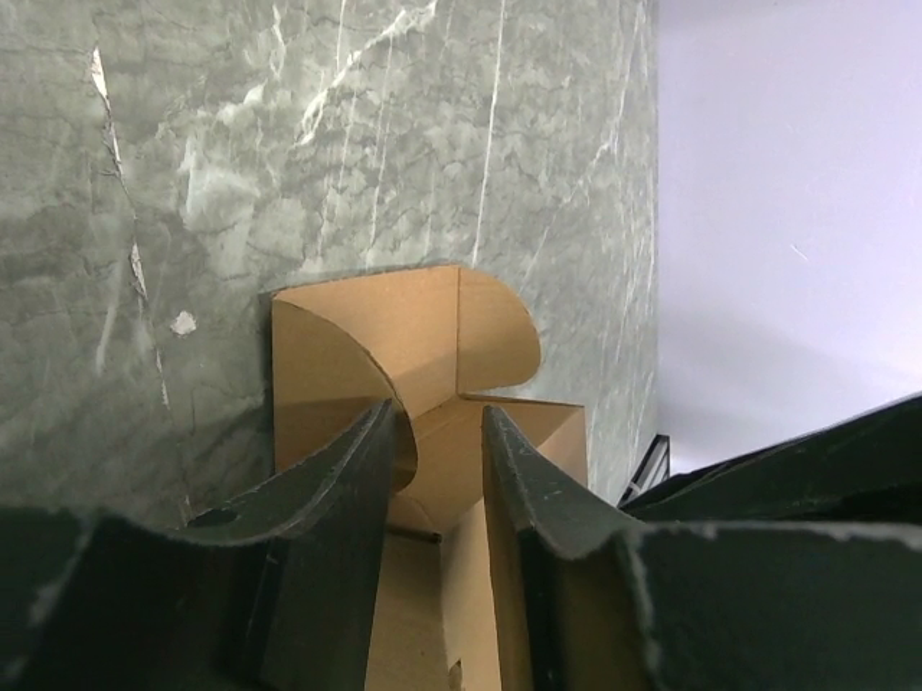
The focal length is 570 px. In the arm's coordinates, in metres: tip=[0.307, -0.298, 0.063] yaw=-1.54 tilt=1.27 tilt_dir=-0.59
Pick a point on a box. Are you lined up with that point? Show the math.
Box: at (430, 337)
Where the gripper would land, going straight down: (400, 413)
Gap right in the picture ≈ 0.068 m
Gap up in the picture ≈ 0.023 m
Picture right, in the arm's axes = (cos(yaw), sin(yaw)) = (cos(-1.54), sin(-1.54)) = (0.031, -1.000)
Picture up, in the arm's axes = (-sin(yaw), cos(yaw)) = (1.000, 0.031)
Move = gap right × picture right + gap up × picture up = 0.068 × (0.031, -1.000) + 0.023 × (1.000, 0.031) = (0.025, -0.067) m
New position = tip + move = (0.307, -0.298) + (0.025, -0.067) = (0.332, -0.365) m
Length of the move = √(0.025² + (-0.067)²) = 0.072 m
Lined up (within 0.02 m)? 0.072 ≥ 0.02, so no
